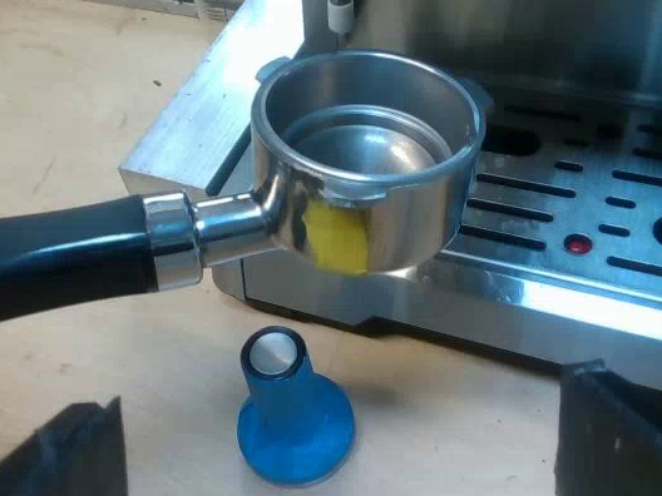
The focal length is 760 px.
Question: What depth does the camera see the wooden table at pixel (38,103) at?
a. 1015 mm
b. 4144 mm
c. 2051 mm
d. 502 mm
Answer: d

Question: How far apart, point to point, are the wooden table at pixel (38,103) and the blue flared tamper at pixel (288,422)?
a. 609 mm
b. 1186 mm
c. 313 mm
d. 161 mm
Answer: c

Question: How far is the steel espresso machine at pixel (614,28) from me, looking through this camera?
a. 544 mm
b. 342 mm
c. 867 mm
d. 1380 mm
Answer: b

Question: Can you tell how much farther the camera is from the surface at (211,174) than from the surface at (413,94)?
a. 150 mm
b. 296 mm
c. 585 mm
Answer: a

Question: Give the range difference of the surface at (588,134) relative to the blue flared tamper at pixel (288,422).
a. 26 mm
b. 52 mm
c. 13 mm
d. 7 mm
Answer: b

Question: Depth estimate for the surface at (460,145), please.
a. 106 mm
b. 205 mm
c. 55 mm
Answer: b

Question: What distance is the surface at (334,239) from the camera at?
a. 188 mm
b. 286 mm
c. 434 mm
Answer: a

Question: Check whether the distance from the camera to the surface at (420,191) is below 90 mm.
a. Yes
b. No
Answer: b

